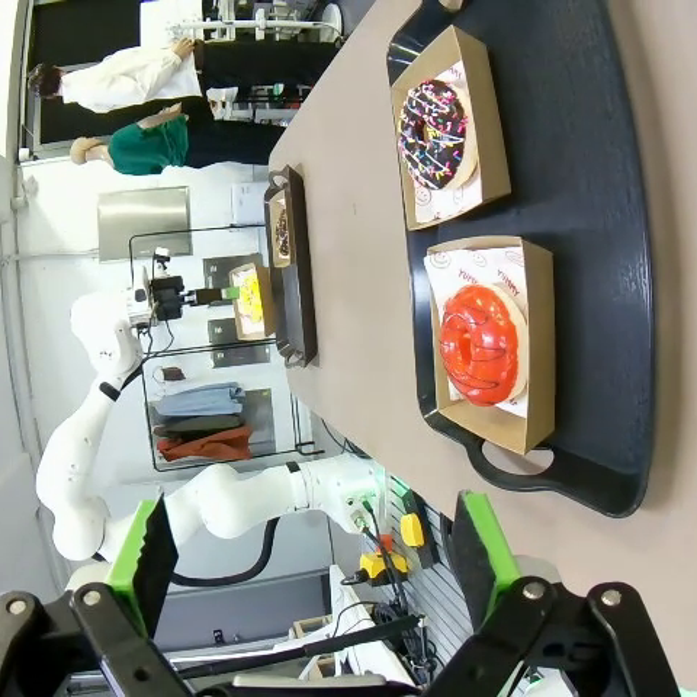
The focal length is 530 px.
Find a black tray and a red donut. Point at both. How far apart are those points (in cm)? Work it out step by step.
Black tray: at (291, 282), depth ≈ 100.4 cm
Red donut: at (484, 330), depth ≈ 34.9 cm
Difference in the image plane ≈ 20.0 cm
Depth difference = 100.4 - 34.9 = 65.5 cm
Total distance = √(difference in the image plane² + depth difference²) = √(20.0² + 65.5²) = 68.5 cm
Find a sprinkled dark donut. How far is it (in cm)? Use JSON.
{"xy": [433, 122], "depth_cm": 37.3}
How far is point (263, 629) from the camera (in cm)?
540.9
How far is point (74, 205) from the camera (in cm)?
420.7
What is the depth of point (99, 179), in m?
4.241
